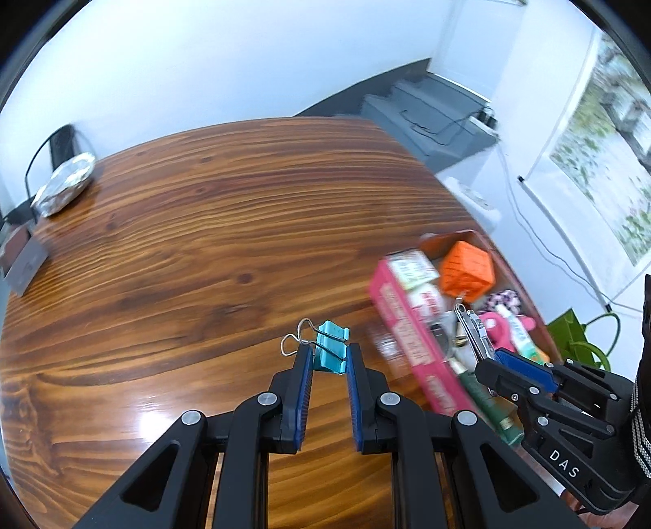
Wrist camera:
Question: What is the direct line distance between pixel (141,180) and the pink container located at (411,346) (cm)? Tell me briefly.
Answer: I get 53.6 cm.

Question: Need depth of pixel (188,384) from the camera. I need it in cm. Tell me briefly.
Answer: Roughly 20.4 cm.

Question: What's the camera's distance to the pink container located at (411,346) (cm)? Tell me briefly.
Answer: The camera is 23.3 cm from the pink container located at (411,346).

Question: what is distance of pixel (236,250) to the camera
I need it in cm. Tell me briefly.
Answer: It's roughly 29.9 cm from the lens.

